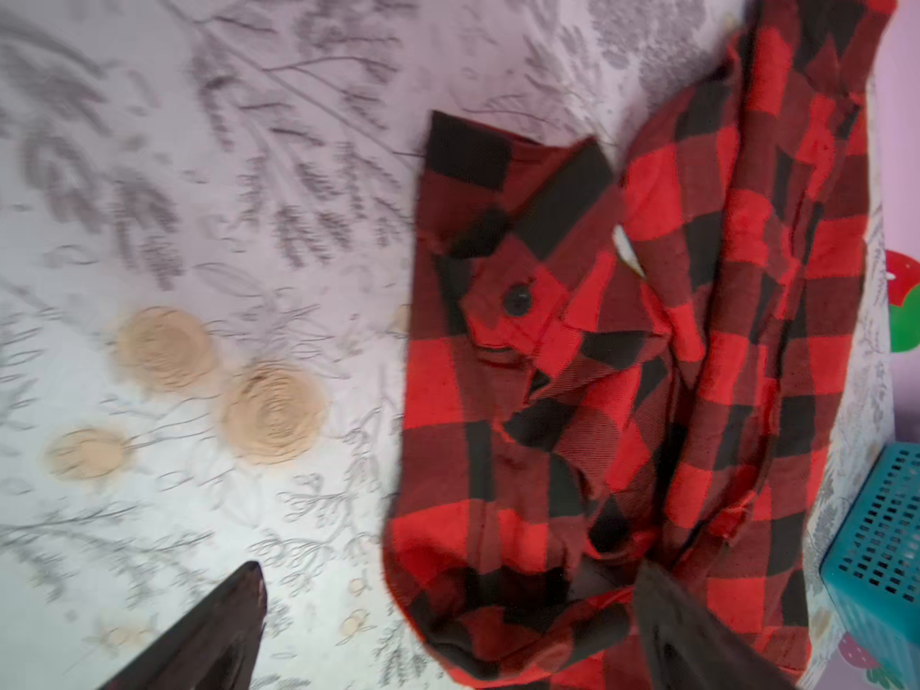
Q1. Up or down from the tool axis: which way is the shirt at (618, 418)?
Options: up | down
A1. down

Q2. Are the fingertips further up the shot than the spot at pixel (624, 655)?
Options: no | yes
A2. yes

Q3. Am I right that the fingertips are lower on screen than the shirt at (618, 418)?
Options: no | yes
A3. yes

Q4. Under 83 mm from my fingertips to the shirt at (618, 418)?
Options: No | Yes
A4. No

